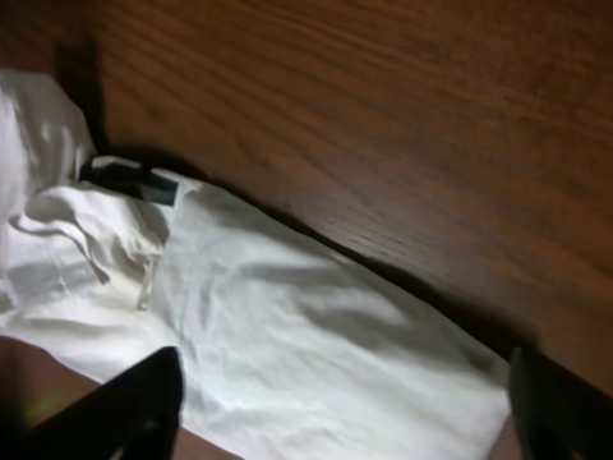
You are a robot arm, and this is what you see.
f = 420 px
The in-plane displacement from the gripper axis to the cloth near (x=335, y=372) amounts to 1 centimeter left and 11 centimeters down.
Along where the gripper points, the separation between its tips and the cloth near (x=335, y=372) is 12 centimeters.
